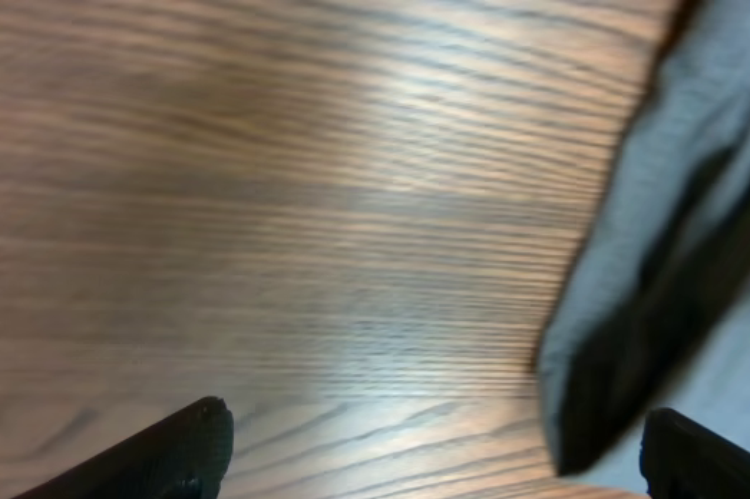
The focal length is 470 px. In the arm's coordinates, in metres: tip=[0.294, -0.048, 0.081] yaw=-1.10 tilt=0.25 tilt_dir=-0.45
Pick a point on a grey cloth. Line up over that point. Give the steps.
Grey cloth: pixel (723, 321)
Spot straight below the gripper: (390, 275)
Offset right in the picture ≈ 0.150 m
Offset up in the picture ≈ -0.029 m
Picture right, in the arm's axes = (cos(yaw), sin(yaw)) = (cos(-1.10), sin(-1.10)) = (0.454, -0.891)
Picture up, in the arm's axes = (-sin(yaw), cos(yaw)) = (0.891, 0.454)
Move = offset right × picture right + offset up × picture up = 0.150 × (0.454, -0.891) + (-0.029) × (0.891, 0.454) = (0.042, -0.147) m
Target = tip + move = (0.294, -0.048) + (0.042, -0.147) = (0.336, -0.195) m
Distance to move = √(0.042² + (-0.147)²) = 0.153 m
Lined up before the move (within 0.02 m)? 0.153 ≥ 0.02, so no
